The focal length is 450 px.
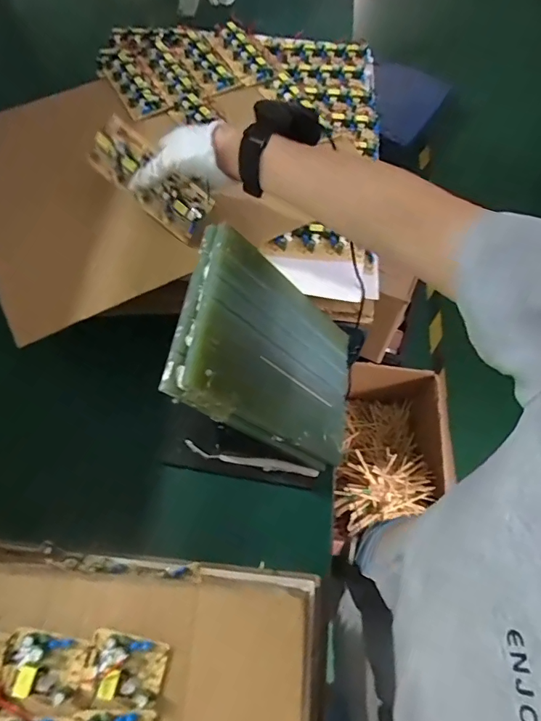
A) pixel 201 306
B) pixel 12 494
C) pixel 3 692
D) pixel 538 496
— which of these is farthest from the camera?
pixel 12 494

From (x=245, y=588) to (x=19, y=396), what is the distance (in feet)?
2.00

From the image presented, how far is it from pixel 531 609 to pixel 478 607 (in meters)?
0.03

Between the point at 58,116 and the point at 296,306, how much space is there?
1.449 feet

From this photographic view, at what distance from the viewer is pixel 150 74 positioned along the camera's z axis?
65.2cm

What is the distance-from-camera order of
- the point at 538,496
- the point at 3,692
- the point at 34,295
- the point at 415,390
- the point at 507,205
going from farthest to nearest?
the point at 507,205 > the point at 415,390 > the point at 34,295 > the point at 3,692 > the point at 538,496

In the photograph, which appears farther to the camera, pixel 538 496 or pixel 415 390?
pixel 415 390

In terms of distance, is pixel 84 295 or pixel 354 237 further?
pixel 84 295

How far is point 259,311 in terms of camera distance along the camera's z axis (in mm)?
463

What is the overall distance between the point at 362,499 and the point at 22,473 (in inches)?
28.22

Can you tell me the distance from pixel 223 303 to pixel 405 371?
0.85 metres

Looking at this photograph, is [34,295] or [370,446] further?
[370,446]

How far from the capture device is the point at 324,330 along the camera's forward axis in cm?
56.7

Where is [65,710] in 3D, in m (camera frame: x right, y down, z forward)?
(-0.131, 0.224, 0.287)

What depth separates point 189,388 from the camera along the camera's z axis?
0.37 m

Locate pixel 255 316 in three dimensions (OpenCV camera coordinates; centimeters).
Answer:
(-1.6, -4.5, 45.5)

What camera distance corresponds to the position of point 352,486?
1.07 meters

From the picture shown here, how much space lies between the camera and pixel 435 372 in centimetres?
116.0

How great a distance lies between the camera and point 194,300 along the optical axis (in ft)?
1.34

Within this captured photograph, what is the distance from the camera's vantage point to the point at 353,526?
104.6cm

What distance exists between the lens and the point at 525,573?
209 mm

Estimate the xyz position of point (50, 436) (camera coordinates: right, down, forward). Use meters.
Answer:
(-0.412, 0.142, 0.834)

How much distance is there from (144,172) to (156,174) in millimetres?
13
